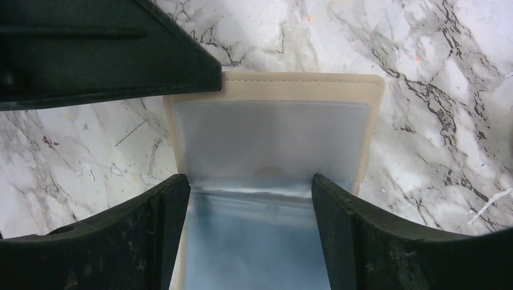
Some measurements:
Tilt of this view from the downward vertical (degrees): 11°
